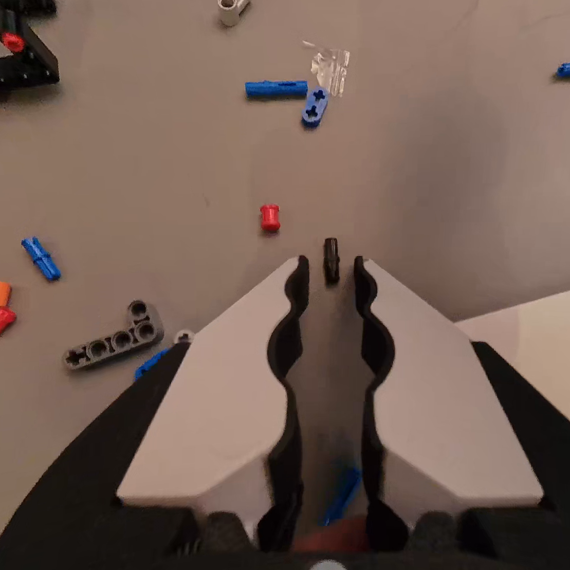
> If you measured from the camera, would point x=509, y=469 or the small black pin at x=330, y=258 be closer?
Point x=509, y=469.
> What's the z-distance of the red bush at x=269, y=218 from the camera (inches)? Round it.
Approx. 6 in.
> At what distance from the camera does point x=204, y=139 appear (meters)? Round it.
Approx. 0.17 m.
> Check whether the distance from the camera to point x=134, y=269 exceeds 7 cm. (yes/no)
Yes.
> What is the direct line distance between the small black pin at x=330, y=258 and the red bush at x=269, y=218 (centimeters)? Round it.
Approx. 3 cm.
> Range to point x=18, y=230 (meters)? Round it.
Approx. 0.16 m.
